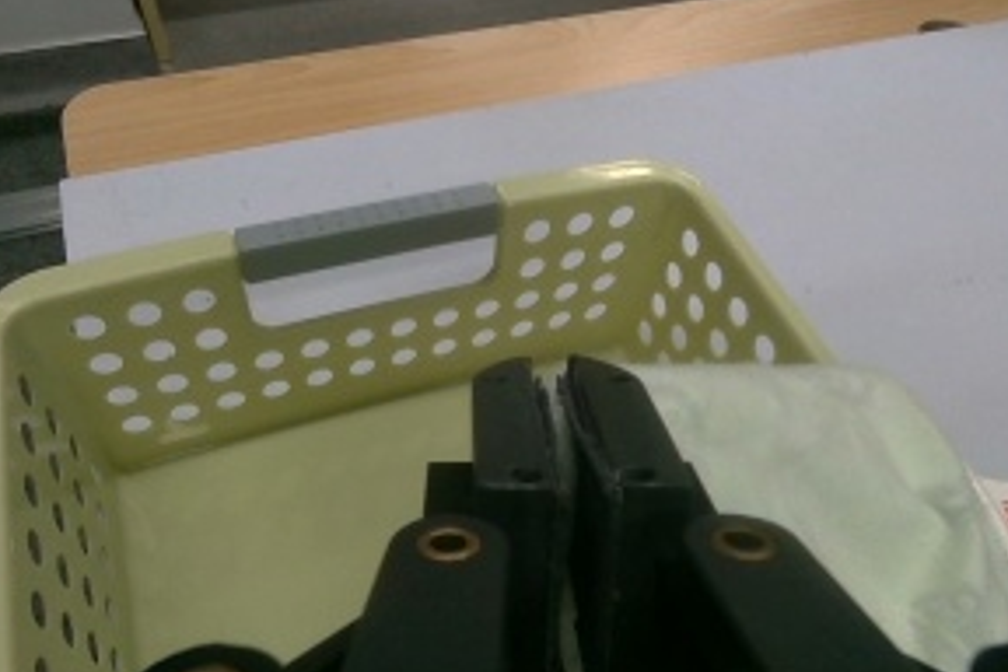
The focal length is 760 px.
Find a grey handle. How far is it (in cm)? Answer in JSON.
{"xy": [330, 239], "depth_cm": 21.7}
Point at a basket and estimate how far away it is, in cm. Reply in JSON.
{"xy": [211, 439], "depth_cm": 26.0}
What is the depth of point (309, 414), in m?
0.271
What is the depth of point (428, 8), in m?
1.477
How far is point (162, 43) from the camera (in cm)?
129.0
